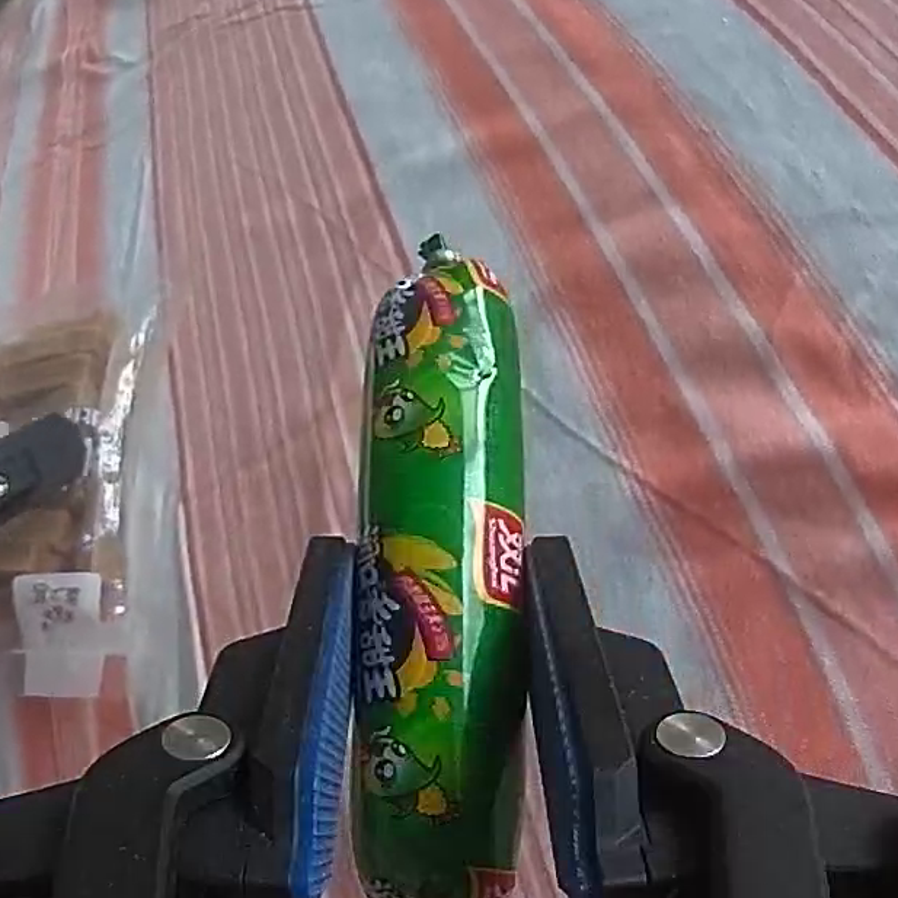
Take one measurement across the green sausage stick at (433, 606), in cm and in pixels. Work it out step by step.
Real size ≈ 2.0 cm
Edges: (357, 604), (520, 609)
Size in the image = √((520 - 357)² + (609 - 604)²) = 163 px
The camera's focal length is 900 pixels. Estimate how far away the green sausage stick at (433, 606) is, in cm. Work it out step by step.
Depth = focal length × real size / size in the image = 900 × 2.0 / 163 = 11.0 cm
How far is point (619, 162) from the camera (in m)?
0.209
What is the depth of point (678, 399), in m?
0.172
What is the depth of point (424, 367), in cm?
11.9
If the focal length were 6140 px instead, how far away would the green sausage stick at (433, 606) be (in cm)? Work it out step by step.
Depth = focal length × real size / size in the image = 6140 × 2.0 / 163 = 75.3 cm
